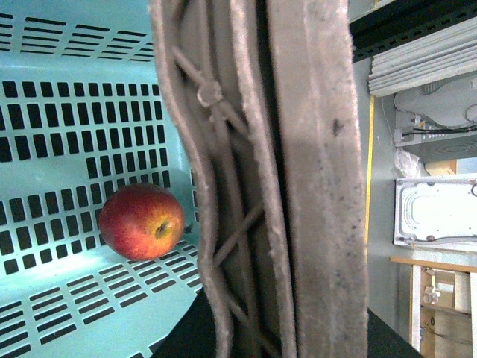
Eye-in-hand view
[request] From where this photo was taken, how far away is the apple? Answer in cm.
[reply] Approximately 24.9cm.
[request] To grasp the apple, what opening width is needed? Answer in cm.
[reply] Approximately 7.2cm.
